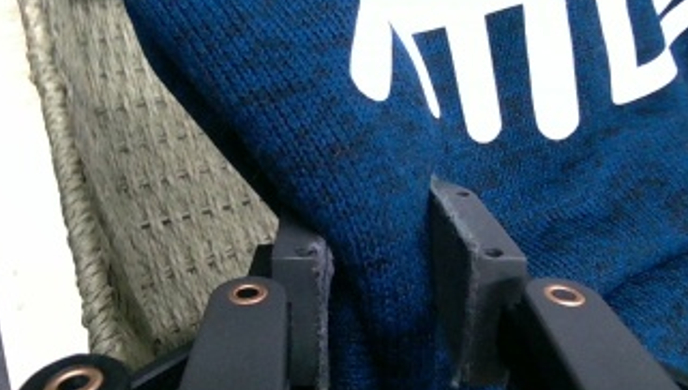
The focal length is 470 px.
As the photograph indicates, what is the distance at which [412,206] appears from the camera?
9.0 centimetres

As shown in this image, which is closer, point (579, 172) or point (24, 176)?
point (579, 172)

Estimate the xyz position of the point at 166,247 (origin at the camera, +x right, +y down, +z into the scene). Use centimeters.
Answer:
(-9.1, 2.7, 23.6)

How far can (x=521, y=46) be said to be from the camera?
0.394ft

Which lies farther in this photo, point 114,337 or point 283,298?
point 114,337

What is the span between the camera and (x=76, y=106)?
15.9 centimetres

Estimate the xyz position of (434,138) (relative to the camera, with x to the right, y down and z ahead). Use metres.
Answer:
(0.019, -0.012, 0.100)

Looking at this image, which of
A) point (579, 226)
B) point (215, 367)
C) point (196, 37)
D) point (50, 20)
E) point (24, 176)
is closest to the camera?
point (215, 367)

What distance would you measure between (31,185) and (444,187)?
0.757ft

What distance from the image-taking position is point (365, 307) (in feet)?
0.284

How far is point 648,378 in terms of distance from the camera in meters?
0.055

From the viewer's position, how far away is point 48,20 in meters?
0.145

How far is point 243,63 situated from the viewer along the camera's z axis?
0.081m

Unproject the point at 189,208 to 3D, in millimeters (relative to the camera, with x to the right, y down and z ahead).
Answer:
(-83, 7, 248)

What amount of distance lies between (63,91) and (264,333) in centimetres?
11.2

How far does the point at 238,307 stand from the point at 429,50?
0.242ft

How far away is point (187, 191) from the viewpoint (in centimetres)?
25.1

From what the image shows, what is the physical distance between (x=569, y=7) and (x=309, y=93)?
0.087m

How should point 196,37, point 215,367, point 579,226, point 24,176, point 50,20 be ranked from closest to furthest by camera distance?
point 215,367 → point 196,37 → point 579,226 → point 50,20 → point 24,176

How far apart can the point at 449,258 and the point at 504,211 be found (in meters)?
0.039

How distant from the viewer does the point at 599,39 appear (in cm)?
13.1

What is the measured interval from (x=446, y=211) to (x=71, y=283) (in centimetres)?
20.7

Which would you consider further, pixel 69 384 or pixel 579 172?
pixel 579 172
